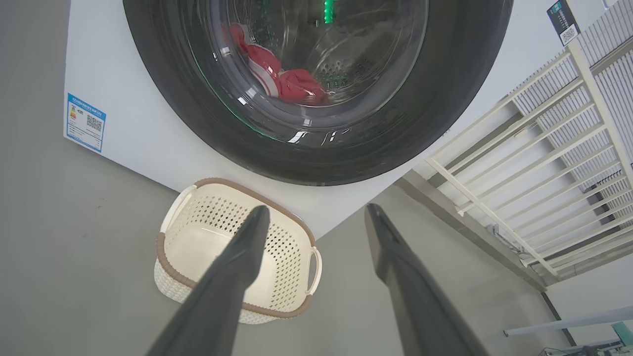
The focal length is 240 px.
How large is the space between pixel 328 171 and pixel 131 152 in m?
0.410

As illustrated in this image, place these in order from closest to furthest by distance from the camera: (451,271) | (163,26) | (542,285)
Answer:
(163,26), (451,271), (542,285)

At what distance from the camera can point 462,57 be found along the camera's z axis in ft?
1.044

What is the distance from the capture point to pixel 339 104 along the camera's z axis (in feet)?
1.493

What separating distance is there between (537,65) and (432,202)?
1407 millimetres

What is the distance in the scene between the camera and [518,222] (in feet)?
6.465

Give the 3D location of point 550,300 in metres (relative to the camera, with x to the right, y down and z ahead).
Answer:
(2.271, 1.057, 2.239)

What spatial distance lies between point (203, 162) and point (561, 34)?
2.087 ft

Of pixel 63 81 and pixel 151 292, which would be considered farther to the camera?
pixel 63 81

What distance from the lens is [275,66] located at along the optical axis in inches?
18.00

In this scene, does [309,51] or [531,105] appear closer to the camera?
[309,51]

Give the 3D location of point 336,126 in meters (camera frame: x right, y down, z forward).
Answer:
(0.035, -0.117, 0.433)

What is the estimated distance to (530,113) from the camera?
1359 mm

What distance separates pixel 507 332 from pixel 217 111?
1.780 meters

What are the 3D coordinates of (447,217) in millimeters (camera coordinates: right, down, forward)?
(942, 187, 1737)

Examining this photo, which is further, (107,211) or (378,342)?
(378,342)

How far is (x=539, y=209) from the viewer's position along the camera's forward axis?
73.19 inches

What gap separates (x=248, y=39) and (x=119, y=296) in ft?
1.683

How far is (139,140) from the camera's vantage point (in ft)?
1.526

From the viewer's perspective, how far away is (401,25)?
1.153 ft

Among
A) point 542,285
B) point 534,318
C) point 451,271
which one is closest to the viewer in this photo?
point 451,271

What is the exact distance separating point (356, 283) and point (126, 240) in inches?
25.07

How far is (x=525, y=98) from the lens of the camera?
52.05 inches
